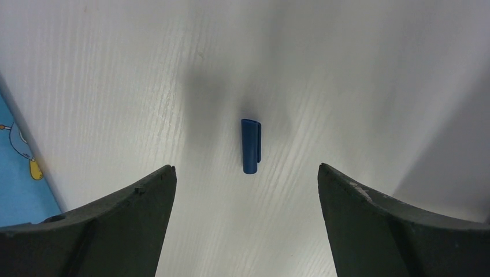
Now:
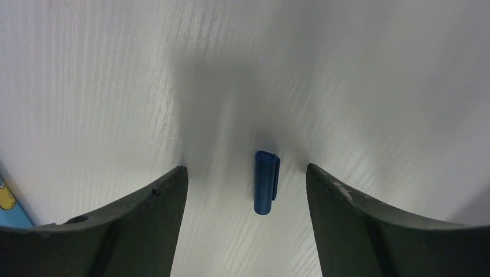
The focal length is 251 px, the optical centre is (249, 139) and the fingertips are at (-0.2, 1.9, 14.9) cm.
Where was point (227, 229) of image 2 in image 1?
[220, 190]
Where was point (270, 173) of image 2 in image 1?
[255, 137]
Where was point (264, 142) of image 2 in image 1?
[247, 111]
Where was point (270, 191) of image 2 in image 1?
[255, 152]
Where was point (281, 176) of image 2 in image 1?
[264, 140]
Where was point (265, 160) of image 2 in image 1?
[249, 124]
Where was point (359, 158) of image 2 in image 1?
[324, 124]
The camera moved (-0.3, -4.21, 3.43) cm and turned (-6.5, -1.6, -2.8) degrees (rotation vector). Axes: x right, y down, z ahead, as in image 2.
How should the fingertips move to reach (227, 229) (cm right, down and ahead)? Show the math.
In image 1: (220, 190)
Lens distortion: small
Corrected for the turn = (220, 190) rotated by (6.5, 1.6, 2.8) degrees = (226, 160)
Disparity in y = 160 - 229 = -69 px
Pixels from centre = 160 - 139 = 21 px
Depth = (focal length * move down - pixels from centre * move ahead) / disparity = (251 * (-4.21) - 21 * 3.43) / (-69) = (-1056.71 - 72.03) / (-69) = -1128.74 / (-69) = 16.4 cm
Right of the camera = (x - centre x) * depth / focal length = (227 - 249) * 16.4 / 251 = -1.4 cm
Down from the camera = (y - centre y) * depth / focal length = (229 - 139) * 16.4 / 251 = 5.9 cm
From the fingertips = (right, down, depth) - fingertips = (-1.4, 5.9, 16.4) - (-0.2, 1.9, 14.9) = (-1.2, 4.0, 1.5) cm
If I closed now, would that point be between the fingertips? no
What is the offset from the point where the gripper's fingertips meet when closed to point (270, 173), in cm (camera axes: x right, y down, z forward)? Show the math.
In image 1: (255, 137)
Lens distortion: small
Corrected for the turn = (255, 137) rotated by (6.5, 1.6, 2.8) degrees = (263, 109)
Disparity in y = 109 - 173 = -64 px
Pixels from centre = 109 - 139 = -30 px
Depth = (focal length * move down - pixels from centre * move ahead) / disparity = (251 * (-4.21) - (-30) * 3.43) / (-64) = (-1056.71 - (-102.9)) / (-64) = -953.81 / (-64) = 14.9 cm
Right of the camera = (x - centre x) * depth / focal length = (270 - 249) * 14.9 / 251 = 1.2 cm
Down from the camera = (y - centre y) * depth / focal length = (173 - 139) * 14.9 / 251 = 2.0 cm
From the fingertips = (right, down, depth) - fingertips = (1.2, 2.0, 14.9) - (-0.2, 1.9, 14.9) = (1.4, 0.1, 0.0) cm
If I closed now, would that point be between the fingertips? yes
